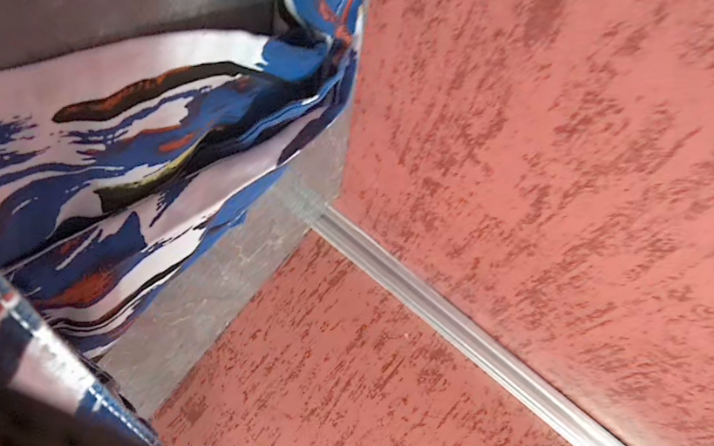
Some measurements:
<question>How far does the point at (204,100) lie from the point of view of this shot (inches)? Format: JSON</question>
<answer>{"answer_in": 13.3}</answer>
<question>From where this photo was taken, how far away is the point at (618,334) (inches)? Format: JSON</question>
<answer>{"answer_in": 26.0}</answer>
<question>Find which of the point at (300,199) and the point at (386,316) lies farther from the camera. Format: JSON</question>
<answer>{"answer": "point at (386,316)"}</answer>
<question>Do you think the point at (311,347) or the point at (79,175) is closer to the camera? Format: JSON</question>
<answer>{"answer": "point at (79,175)"}</answer>
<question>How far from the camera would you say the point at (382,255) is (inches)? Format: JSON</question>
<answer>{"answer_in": 35.7}</answer>
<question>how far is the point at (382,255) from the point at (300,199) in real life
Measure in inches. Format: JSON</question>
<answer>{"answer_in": 9.0}</answer>
